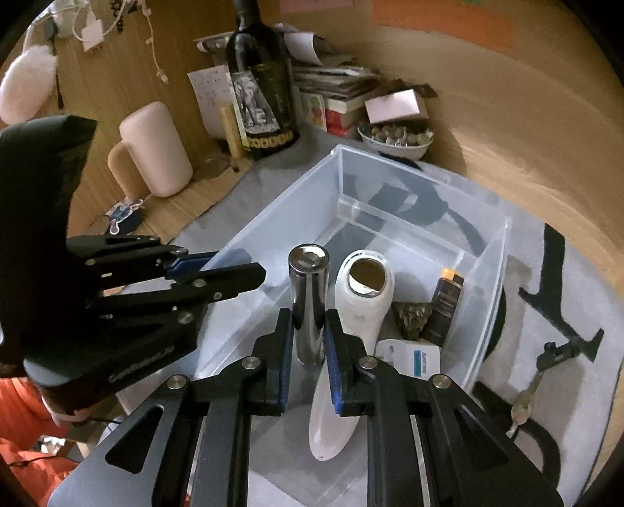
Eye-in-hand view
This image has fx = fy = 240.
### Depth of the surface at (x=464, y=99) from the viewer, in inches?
It's 8.9 in away.

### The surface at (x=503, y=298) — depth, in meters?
About 0.172 m from the camera.

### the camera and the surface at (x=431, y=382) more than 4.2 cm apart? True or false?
true

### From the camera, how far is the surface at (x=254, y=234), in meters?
It's roughly 0.160 m from the lens.

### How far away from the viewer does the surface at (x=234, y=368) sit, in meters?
Somewhere near 0.076 m.

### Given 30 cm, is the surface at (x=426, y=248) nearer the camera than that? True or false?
true

